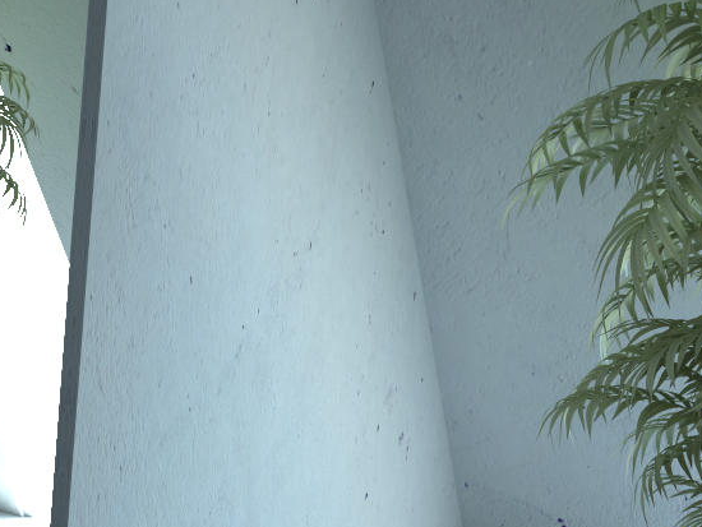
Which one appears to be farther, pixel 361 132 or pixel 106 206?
pixel 361 132

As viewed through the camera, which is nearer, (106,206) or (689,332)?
(689,332)

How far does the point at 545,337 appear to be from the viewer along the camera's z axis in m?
2.92

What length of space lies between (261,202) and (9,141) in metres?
0.68

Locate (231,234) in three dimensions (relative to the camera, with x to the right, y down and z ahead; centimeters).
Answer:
(-21, -5, 204)

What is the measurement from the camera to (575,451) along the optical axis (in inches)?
123

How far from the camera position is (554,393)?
9.93 feet

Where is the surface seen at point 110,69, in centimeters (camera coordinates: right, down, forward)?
(-35, -28, 167)

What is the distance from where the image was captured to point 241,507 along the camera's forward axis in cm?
215

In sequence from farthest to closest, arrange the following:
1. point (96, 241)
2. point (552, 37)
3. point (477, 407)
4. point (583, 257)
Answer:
point (477, 407) > point (583, 257) > point (552, 37) > point (96, 241)

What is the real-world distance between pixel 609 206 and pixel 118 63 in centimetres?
133

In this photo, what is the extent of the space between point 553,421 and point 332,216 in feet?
3.01

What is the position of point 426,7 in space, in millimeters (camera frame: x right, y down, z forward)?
(167, -563, 2496)

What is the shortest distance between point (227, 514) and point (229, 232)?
529mm

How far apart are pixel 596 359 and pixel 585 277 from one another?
10.2 inches

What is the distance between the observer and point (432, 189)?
2782mm

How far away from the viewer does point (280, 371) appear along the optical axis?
2256mm

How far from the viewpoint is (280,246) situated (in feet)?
7.26

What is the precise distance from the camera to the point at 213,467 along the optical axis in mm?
2042

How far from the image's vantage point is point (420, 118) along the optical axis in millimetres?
2672

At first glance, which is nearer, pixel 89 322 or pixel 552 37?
pixel 89 322

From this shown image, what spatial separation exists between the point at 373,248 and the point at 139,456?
0.98m

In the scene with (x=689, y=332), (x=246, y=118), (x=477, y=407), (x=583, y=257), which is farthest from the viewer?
(x=477, y=407)
